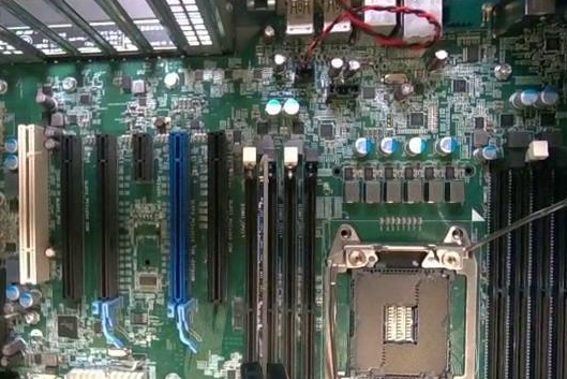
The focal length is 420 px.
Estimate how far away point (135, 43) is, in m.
0.217
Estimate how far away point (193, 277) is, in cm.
23.3
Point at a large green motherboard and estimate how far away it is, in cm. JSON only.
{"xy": [145, 254], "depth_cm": 23.6}
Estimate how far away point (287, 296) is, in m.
0.225
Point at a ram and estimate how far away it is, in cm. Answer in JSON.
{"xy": [263, 266], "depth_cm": 22.6}
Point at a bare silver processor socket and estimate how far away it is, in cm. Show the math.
Location: (401, 319)
Edge pixels: (324, 327), (476, 327)
Apparent span = 476 − 324 = 152 px
Actual span ≈ 7.8 cm
Depth = focal length × actual span ÷ apparent span = 420 × 7.8 ÷ 152 = 21.6 cm
